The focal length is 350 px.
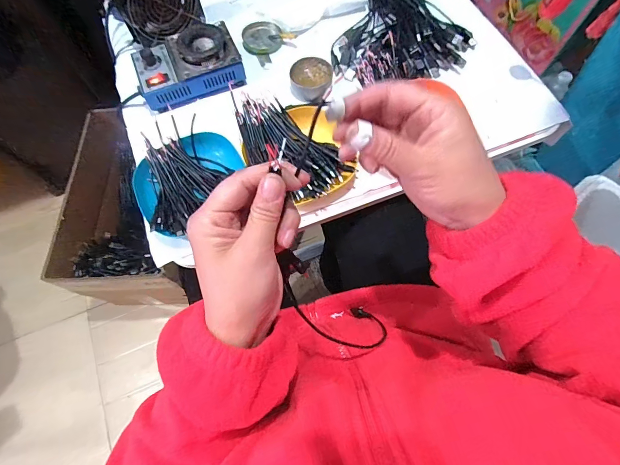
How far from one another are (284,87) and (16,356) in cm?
99.6

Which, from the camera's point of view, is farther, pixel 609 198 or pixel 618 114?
pixel 618 114

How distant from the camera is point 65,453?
2.982 ft

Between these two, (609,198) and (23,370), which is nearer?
(609,198)

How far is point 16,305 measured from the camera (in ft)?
3.246

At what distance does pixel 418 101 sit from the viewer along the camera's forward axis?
0.775ft

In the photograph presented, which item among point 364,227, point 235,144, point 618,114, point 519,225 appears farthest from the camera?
point 618,114

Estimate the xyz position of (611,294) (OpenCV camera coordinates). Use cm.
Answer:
(23.3, 4.8, 26.9)

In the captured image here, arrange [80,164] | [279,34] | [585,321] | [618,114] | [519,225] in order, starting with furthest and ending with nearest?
1. [80,164]
2. [618,114]
3. [279,34]
4. [585,321]
5. [519,225]

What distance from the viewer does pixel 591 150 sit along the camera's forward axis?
746 millimetres

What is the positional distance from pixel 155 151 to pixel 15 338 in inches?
35.54

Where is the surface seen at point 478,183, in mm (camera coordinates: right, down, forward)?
(115, -33, 238)

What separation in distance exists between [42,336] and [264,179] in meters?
1.050

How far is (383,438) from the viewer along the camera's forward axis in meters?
0.232

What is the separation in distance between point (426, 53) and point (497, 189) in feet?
1.173

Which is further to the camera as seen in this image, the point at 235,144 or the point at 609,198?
the point at 609,198

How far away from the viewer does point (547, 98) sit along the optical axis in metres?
0.512

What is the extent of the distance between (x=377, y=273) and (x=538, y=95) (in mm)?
355

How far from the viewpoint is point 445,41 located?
1.736 ft

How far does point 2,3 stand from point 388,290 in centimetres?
84.4

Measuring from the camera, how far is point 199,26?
500 mm

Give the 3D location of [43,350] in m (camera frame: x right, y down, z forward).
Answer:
(-0.717, 0.317, 0.936)

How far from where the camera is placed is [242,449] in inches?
10.65
